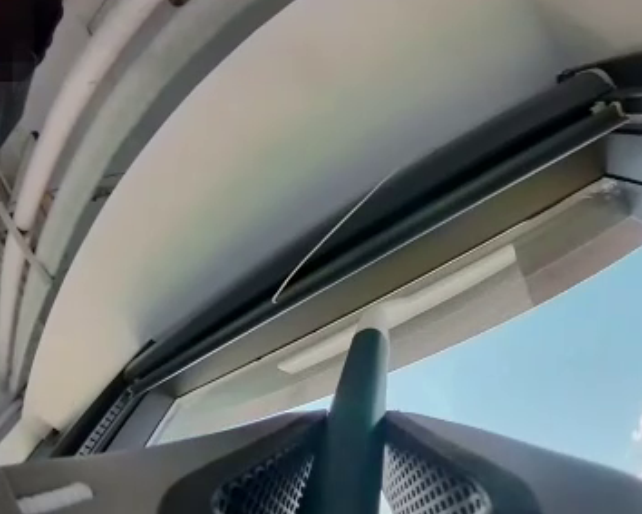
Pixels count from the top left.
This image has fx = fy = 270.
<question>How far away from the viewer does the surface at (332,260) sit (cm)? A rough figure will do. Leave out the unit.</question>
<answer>25</answer>
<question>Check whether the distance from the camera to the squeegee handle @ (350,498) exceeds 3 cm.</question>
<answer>Yes</answer>
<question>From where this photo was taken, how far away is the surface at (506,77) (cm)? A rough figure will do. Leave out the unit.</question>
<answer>26</answer>
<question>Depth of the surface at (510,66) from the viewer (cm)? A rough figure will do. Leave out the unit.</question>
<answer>25</answer>
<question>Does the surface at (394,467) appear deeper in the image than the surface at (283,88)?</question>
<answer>No</answer>
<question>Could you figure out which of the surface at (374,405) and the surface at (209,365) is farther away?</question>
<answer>surface at (209,365)</answer>
